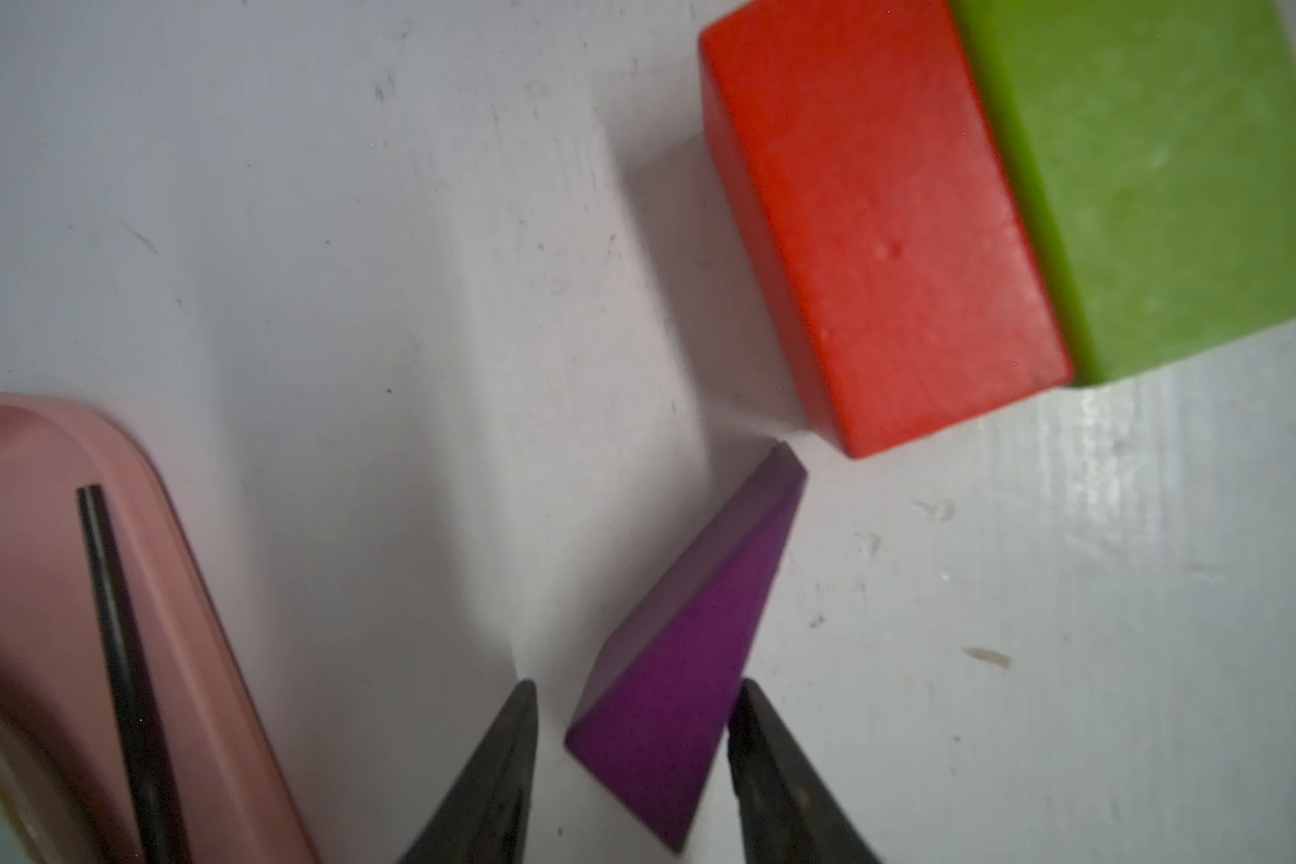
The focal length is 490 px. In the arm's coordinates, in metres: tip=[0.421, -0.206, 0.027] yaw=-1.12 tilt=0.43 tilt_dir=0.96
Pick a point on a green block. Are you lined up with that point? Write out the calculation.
Green block: at (1156, 187)
Where the gripper would land: (634, 697)
Gap right in the image ~ 0.068 m
Gap up in the image ~ 0.079 m
Image right, in the arm's axes = (cos(yaw), sin(yaw)) = (cos(-1.12), sin(-1.12)) = (0.436, -0.900)
Image up, in the arm's axes = (-sin(yaw), cos(yaw)) = (0.900, 0.436)
Move = gap right * image right + gap up * image up = 0.068 * (0.436, -0.900) + 0.079 * (0.900, 0.436) = (0.101, -0.027) m
Target = tip + move = (0.421, -0.206) + (0.101, -0.027) = (0.522, -0.233) m
Distance to move = sqrt(0.101**2 + (-0.027)**2) = 0.105 m
Lined up (within 0.02 m)? 0.105 >= 0.02, so no
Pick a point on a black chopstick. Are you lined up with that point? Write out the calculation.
Black chopstick: at (118, 674)
Where the gripper would land: (634, 697)
Gap right in the image ~ -0.137 m
Gap up in the image ~ -0.012 m, ignoring height (the point only appears above the landing spot because of the viewpoint)
Image right, in the arm's axes = (cos(yaw), sin(yaw)) = (cos(-1.12), sin(-1.12)) = (0.436, -0.900)
Image up, in the arm's axes = (-sin(yaw), cos(yaw)) = (0.900, 0.436)
Move = gap right * image right + gap up * image up = -0.137 * (0.436, -0.900) + (-0.012) * (0.900, 0.436) = (-0.071, 0.118) m
Target = tip + move = (0.421, -0.206) + (-0.071, 0.118) = (0.350, -0.088) m
Distance to move = sqrt((-0.071)**2 + 0.118**2) = 0.138 m
Lined up (within 0.02 m)? 0.138 >= 0.02, so no
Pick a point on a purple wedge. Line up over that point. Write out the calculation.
Purple wedge: at (677, 674)
Where the gripper would land: (634, 697)
Gap right in the image ~ 0.011 m
Gap up in the image ~ 0.016 m
Image right, in the arm's axes = (cos(yaw), sin(yaw)) = (cos(-1.12), sin(-1.12)) = (0.436, -0.900)
Image up, in the arm's axes = (-sin(yaw), cos(yaw)) = (0.900, 0.436)
Move = gap right * image right + gap up * image up = 0.011 * (0.436, -0.900) + 0.016 * (0.900, 0.436) = (0.019, -0.003) m
Target = tip + move = (0.421, -0.206) + (0.019, -0.003) = (0.440, -0.209) m
Distance to move = sqrt(0.019**2 + (-0.003)**2) = 0.019 m
Lined up before the move (within 0.02 m)? 0.019 < 0.02, so yes
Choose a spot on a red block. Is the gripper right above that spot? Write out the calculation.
Red block: at (880, 225)
Where the gripper would land: (634, 697)
Gap right in the image ~ 0.037 m
Gap up in the image ~ 0.077 m
Image right, in the arm's axes = (cos(yaw), sin(yaw)) = (cos(-1.12), sin(-1.12)) = (0.436, -0.900)
Image up, in the arm's axes = (-sin(yaw), cos(yaw)) = (0.900, 0.436)
Move = gap right * image right + gap up * image up = 0.037 * (0.436, -0.900) + 0.077 * (0.900, 0.436) = (0.085, 0.000) m
Target = tip + move = (0.421, -0.206) + (0.085, 0.000) = (0.506, -0.206) m
Distance to move = sqrt(0.085**2 + 0.000**2) = 0.085 m
Lined up (within 0.02 m)? 0.085 >= 0.02, so no
